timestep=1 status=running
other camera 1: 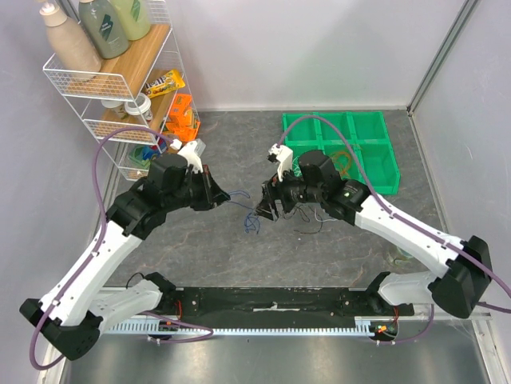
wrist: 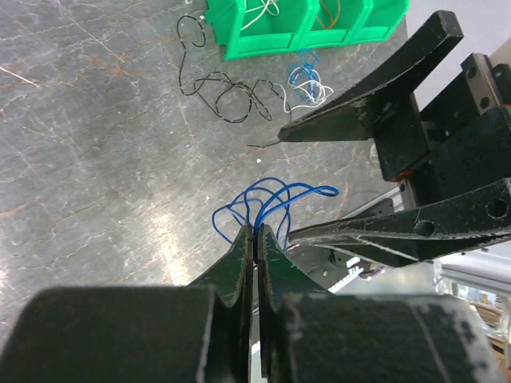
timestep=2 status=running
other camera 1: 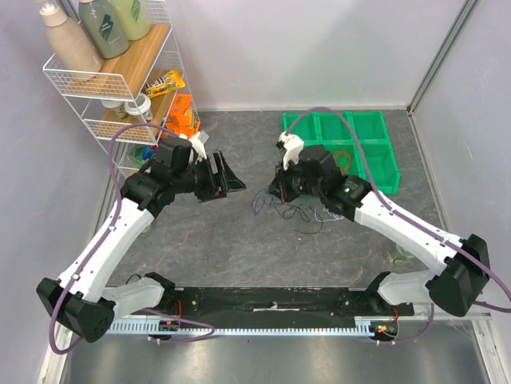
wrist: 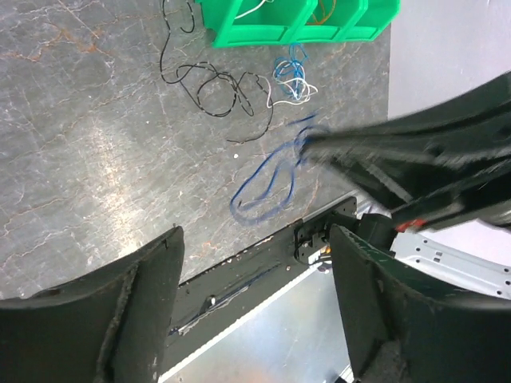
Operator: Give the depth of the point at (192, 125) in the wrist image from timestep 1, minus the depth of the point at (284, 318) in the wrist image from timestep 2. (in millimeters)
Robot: -200
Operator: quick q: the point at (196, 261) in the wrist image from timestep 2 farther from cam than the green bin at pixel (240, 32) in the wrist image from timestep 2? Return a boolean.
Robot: True
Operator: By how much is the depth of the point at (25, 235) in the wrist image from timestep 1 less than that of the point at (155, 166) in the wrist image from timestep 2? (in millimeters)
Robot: 62
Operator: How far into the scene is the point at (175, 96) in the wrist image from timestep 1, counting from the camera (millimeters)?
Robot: 386
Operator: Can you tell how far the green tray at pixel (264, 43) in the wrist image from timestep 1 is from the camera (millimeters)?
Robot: 411
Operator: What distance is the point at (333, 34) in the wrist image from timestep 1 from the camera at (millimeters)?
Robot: 482
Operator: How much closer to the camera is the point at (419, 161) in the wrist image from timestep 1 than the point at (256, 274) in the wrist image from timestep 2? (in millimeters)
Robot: 323
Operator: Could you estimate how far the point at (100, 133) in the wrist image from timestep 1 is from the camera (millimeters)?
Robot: 341
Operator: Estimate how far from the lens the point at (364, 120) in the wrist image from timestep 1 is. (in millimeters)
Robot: 223
